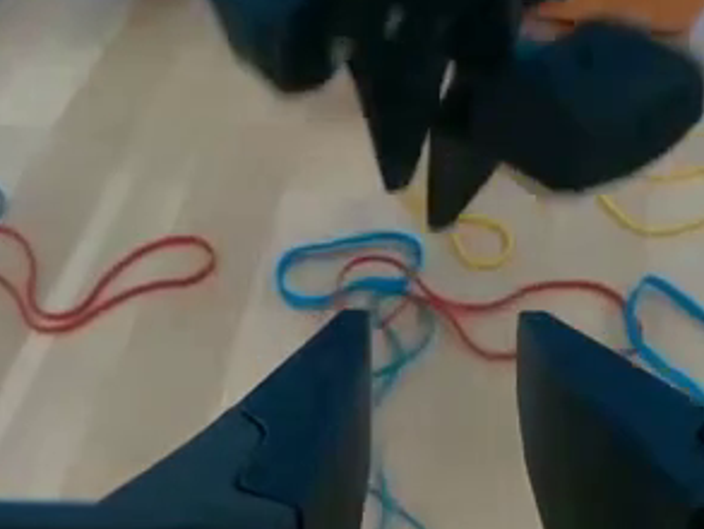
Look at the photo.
What's the distance from my viewpoint to pixel (217, 388)?
Answer:
34.0 centimetres
distance from camera to pixel (61, 131)?
Answer:
43.8 centimetres
Which is farther from the spot the photo was taken from, pixel (683, 474) or pixel (472, 342)?
Answer:
pixel (472, 342)
I'd like to know how much farther pixel (73, 30) is than pixel (152, 376) from where the camera is.
Answer:
15.2 centimetres
